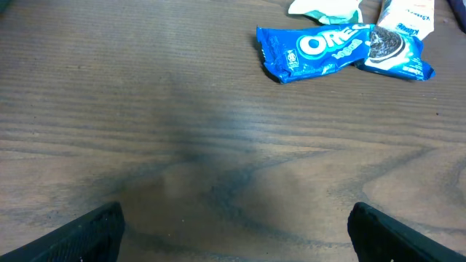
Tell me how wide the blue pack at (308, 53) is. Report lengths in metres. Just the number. 0.048
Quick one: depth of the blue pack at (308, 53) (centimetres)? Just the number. 21.6
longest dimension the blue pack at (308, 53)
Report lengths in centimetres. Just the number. 10.4
